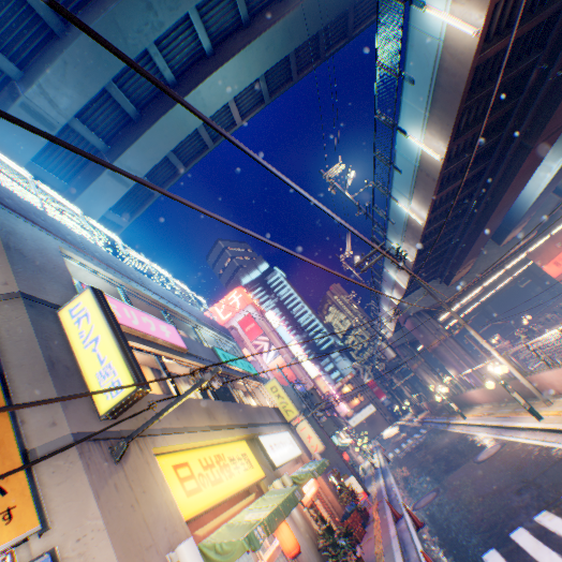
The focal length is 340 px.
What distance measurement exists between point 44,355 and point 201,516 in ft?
15.6

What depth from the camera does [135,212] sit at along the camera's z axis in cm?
2625

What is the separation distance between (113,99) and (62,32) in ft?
12.3

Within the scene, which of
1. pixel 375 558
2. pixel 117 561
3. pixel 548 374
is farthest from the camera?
pixel 548 374

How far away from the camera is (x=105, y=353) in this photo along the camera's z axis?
6.08 m

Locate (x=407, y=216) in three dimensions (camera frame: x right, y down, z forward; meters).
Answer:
(7.02, -3.57, 20.09)

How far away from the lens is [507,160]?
1619 cm

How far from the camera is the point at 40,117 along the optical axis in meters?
16.7

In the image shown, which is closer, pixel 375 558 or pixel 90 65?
pixel 375 558

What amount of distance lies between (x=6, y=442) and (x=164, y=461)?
10.0 feet

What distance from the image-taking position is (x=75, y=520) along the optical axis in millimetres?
4181

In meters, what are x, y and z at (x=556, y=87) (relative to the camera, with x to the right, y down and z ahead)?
(9.48, -6.65, 12.94)

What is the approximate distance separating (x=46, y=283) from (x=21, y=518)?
15.4 feet

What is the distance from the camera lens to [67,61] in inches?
625

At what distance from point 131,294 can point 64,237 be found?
3.14 metres

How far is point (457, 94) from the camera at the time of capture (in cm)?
1190

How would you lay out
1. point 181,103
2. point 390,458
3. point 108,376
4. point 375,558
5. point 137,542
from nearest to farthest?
point 181,103
point 137,542
point 108,376
point 375,558
point 390,458

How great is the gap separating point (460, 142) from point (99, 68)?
55.3 feet

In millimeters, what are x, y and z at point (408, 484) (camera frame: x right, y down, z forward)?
(6639, 10778, 17964)

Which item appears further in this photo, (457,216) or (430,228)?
(457,216)

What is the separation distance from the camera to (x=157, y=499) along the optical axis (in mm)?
5478

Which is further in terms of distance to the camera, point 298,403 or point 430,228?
point 298,403

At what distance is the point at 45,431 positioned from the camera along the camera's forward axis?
474 centimetres
